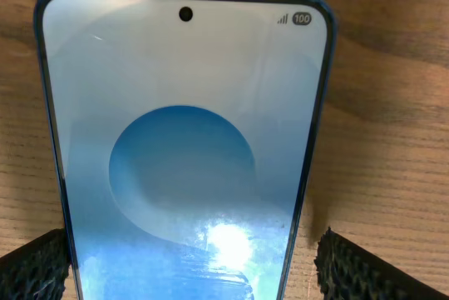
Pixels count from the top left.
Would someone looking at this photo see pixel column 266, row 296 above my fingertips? No
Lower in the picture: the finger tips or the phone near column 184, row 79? The finger tips
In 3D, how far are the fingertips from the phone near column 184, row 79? Roughly 0.057 m
